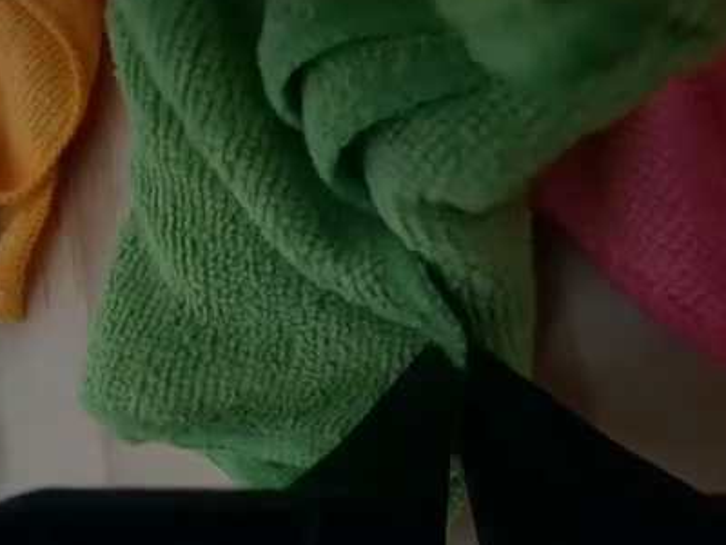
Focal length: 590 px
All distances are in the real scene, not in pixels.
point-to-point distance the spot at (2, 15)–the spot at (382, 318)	14.1 centimetres
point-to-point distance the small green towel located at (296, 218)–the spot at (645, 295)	6.1 centimetres
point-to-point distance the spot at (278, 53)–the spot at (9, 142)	12.6 centimetres
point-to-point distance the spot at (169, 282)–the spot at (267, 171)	3.4 centimetres
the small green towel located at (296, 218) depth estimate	10.7 centimetres
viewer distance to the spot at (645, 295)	8.9 centimetres
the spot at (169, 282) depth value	12.3 centimetres
